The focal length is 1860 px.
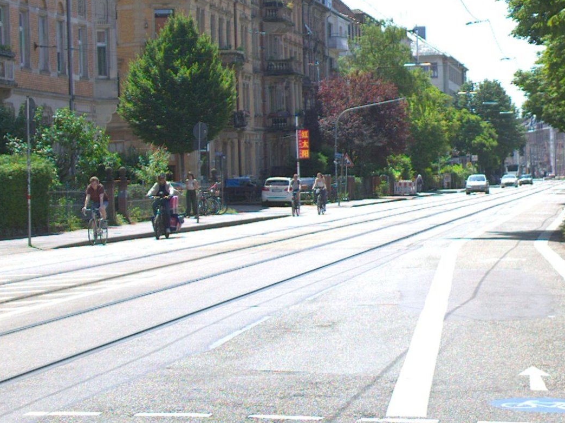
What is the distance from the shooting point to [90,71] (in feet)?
255

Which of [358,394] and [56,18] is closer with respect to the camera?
[358,394]

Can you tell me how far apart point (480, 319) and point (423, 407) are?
6.49 meters

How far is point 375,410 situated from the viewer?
12.0 meters

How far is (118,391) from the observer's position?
43.9 ft

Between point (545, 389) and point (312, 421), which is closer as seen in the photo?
point (312, 421)

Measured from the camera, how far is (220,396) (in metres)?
13.0

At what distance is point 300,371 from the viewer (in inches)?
566

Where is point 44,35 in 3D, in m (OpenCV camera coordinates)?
(-9.30, -6.81, 72.40)

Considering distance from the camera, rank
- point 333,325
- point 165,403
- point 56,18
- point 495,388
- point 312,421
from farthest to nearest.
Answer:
1. point 56,18
2. point 333,325
3. point 495,388
4. point 165,403
5. point 312,421

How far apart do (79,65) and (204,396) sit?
6537 cm

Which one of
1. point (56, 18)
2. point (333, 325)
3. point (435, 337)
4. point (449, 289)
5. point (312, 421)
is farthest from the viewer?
point (56, 18)

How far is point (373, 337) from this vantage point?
17031 mm

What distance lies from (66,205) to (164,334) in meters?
35.4

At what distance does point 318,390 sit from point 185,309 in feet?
26.5

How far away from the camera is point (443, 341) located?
1646 cm

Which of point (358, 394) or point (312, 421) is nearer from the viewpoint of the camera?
point (312, 421)

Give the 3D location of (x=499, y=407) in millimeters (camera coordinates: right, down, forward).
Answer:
(1429, 1283, 12208)

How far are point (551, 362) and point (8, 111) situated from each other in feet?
144

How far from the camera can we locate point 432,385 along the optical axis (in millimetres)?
13434

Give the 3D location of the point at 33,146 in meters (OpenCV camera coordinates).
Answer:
(-7.26, -1.89, 54.30)

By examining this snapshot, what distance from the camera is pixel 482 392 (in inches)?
513

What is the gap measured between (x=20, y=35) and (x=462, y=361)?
56.7 m
